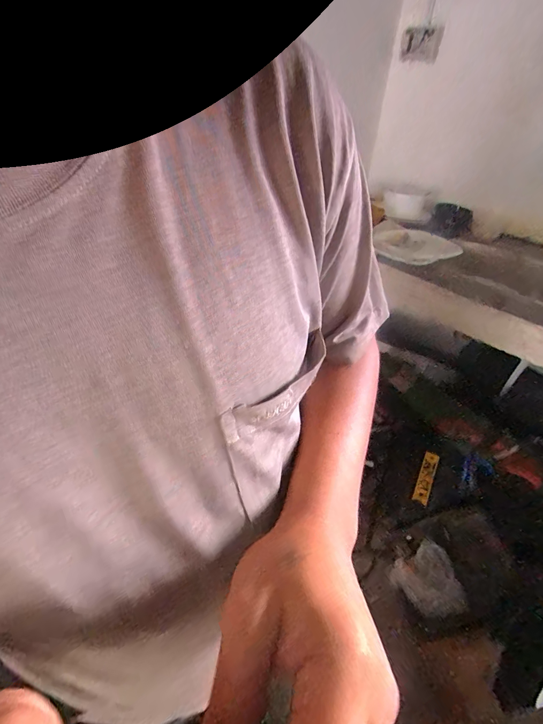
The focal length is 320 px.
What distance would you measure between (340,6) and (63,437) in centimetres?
167.9

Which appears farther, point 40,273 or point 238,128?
point 238,128

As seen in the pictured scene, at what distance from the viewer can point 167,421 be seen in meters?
0.155

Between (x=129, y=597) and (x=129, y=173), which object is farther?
(x=129, y=597)

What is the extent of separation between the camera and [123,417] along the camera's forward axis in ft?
0.484

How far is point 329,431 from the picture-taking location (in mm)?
257

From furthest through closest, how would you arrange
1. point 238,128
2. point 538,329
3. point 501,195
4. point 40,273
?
point 501,195
point 538,329
point 238,128
point 40,273

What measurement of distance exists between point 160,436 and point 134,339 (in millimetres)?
48

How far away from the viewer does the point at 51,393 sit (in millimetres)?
134

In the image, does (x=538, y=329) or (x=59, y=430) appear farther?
(x=538, y=329)

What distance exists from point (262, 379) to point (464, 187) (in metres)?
1.211

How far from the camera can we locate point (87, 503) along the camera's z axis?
0.152 meters

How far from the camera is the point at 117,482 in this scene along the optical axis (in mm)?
155

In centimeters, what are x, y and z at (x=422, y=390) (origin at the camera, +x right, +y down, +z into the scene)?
(63.7, 11.9, 137.3)

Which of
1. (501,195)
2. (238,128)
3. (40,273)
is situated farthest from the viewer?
(501,195)

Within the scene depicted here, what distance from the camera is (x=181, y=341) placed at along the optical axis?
0.488ft

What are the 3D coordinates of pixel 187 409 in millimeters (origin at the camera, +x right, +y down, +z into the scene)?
(-40, 23, 156)

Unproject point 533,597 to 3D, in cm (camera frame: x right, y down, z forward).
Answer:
(67.1, 60.4, 83.4)

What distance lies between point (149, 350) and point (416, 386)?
55.84 inches

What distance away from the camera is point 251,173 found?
0.545ft

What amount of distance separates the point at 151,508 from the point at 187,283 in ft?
0.377

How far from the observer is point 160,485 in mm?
165

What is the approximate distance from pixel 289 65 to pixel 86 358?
17.6 cm
